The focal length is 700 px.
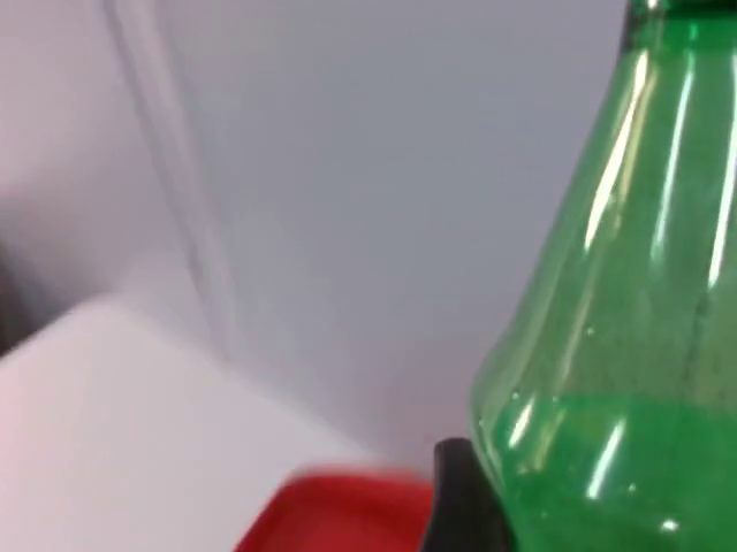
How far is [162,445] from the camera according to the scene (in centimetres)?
61.8

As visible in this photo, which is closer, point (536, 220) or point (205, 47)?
point (536, 220)

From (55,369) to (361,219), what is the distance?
0.430 metres

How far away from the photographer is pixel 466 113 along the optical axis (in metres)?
0.340

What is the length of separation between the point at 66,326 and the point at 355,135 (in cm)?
49.3

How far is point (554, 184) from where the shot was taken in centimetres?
32.8

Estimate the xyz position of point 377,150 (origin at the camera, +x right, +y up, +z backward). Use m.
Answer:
(0.006, 0.081, -0.390)

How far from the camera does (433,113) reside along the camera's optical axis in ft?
1.156

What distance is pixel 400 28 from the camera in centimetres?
33.9

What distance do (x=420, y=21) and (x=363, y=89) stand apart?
5.3 centimetres

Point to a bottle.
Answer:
(609,345)

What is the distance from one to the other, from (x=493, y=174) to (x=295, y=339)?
0.267 meters

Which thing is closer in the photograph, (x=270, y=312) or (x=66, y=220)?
(x=270, y=312)

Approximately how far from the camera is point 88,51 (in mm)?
520

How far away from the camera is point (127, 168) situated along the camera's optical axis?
1.914 feet

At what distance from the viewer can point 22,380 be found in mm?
701

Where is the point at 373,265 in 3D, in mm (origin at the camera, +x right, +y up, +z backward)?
(4, 20, -445)
